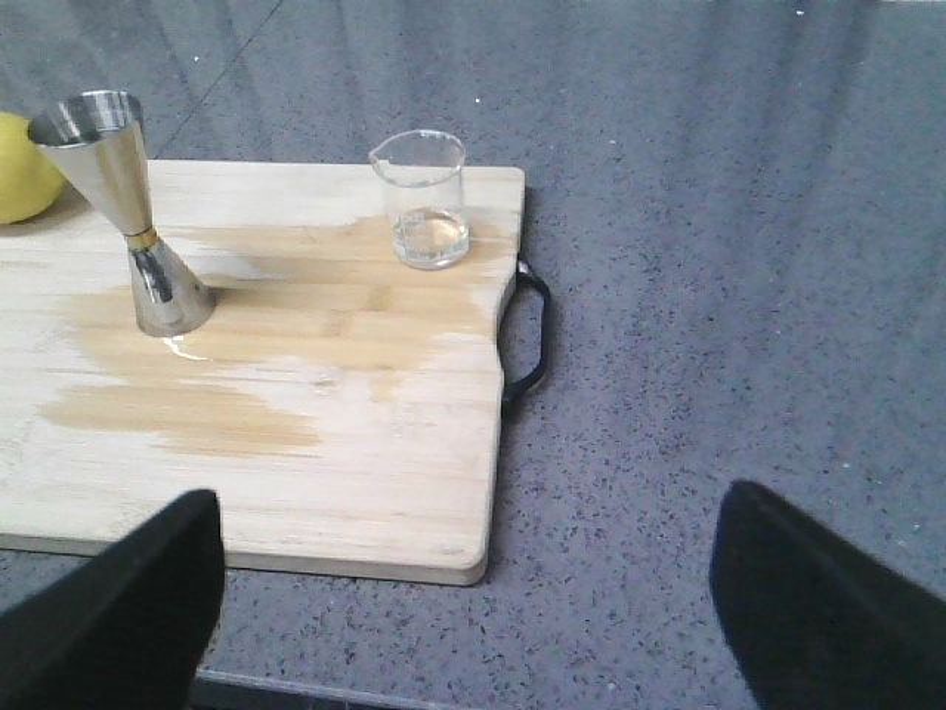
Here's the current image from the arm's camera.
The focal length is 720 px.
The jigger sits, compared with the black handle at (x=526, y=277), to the left in the photo.
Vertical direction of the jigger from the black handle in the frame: up
